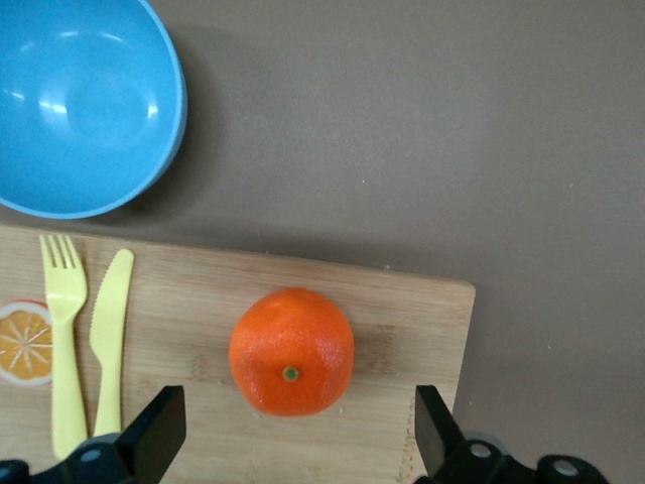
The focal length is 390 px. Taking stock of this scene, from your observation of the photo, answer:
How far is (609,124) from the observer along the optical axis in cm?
26.5

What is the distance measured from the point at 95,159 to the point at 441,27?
239 millimetres

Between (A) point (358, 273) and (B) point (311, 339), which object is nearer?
(B) point (311, 339)

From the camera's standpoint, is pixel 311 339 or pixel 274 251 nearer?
pixel 311 339

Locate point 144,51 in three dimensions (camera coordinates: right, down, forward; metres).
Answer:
(-0.107, -0.115, 0.228)

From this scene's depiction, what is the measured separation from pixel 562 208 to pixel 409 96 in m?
0.13

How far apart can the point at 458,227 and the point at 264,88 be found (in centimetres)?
16.1

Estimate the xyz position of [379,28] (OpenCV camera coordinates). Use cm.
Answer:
(3.5, -14.2, 25.3)

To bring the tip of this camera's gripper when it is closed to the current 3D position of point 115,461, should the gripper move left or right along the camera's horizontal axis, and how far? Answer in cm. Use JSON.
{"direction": "left", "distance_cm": 4.5}

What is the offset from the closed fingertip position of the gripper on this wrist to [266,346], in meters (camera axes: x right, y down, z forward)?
(-0.021, -0.009, 0.045)

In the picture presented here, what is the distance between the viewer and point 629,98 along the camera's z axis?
0.26 m

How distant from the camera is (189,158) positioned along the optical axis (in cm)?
26.0

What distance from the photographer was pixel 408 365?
0.27 meters

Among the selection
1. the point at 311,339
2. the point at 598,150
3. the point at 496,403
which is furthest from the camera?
the point at 496,403

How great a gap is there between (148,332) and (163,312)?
0.02m

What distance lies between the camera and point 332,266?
263 mm

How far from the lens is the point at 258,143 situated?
0.853ft

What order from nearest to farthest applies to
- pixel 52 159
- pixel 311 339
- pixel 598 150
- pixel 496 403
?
pixel 311 339
pixel 52 159
pixel 598 150
pixel 496 403

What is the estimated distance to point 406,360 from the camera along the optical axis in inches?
10.61

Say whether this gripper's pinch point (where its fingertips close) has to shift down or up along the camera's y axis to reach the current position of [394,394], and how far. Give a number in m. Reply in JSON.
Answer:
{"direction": "down", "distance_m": 0.042}

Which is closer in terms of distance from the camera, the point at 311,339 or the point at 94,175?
the point at 311,339

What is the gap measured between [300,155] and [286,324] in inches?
4.51

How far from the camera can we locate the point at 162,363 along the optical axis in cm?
26.5

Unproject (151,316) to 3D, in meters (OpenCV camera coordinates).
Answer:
(-0.117, 0.047, 0.261)

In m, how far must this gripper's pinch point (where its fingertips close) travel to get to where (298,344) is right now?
0.05

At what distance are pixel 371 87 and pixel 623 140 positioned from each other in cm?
17.8

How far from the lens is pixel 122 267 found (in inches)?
10.05
